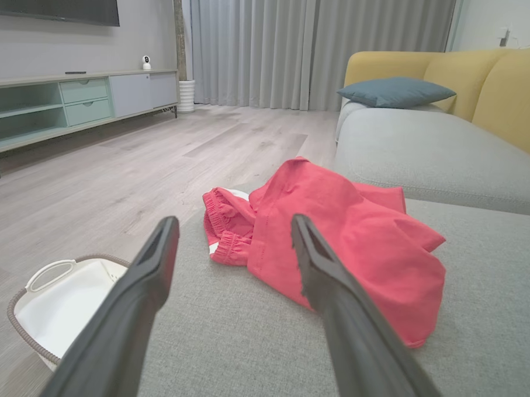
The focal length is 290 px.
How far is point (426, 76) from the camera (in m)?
2.24
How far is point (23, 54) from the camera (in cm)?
187.9
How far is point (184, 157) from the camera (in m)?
1.89
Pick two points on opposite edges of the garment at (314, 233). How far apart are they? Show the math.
Physical size ≈ 28.3 cm
Edge pixels: (209, 192), (444, 283)
Size in pixels = √((444 - 209)² + (283 - 192)²) = 252 px
